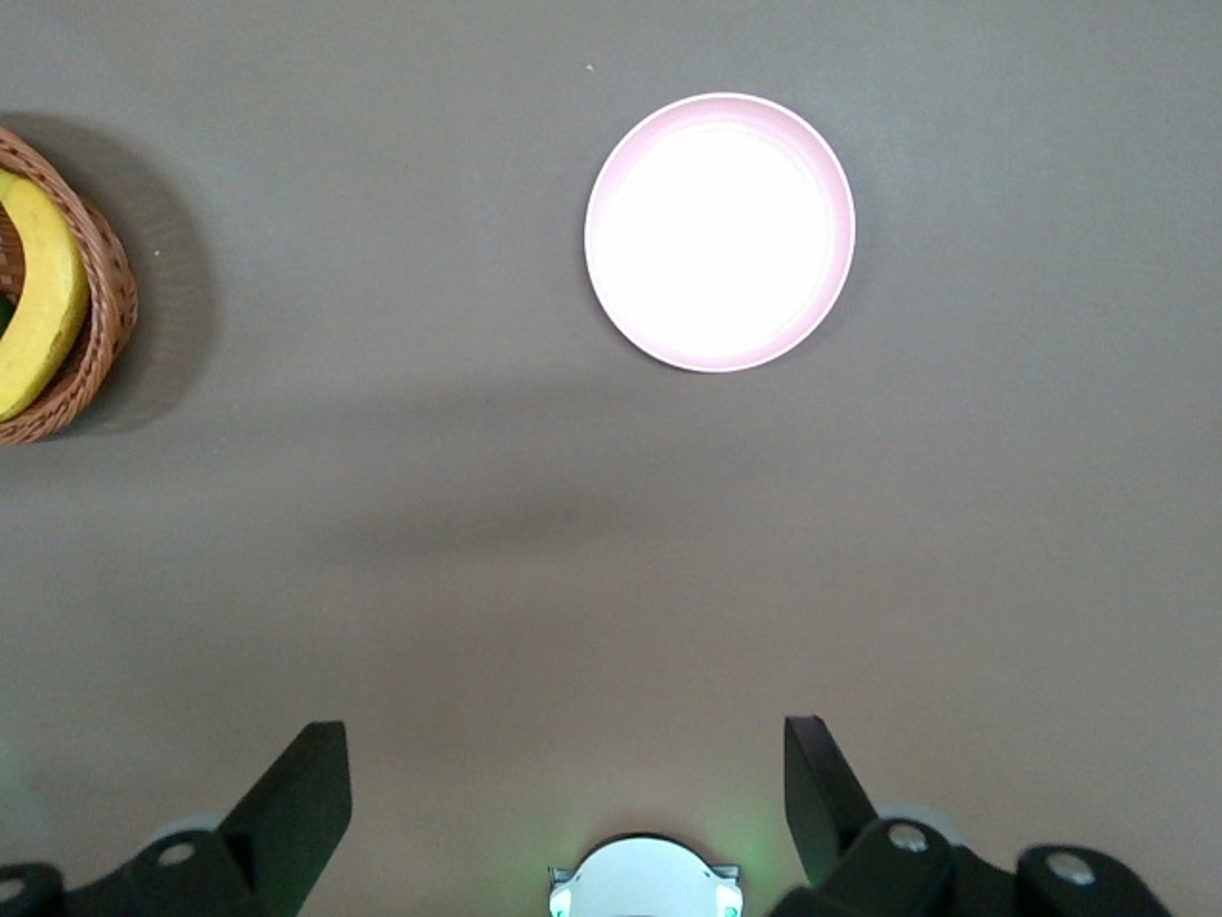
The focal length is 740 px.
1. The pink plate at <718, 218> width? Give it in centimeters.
19.8cm
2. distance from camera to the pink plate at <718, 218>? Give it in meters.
That's 0.550m.
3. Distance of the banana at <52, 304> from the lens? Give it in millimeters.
546mm, roughly.
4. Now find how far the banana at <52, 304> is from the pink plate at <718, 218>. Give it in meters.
0.501m or so.
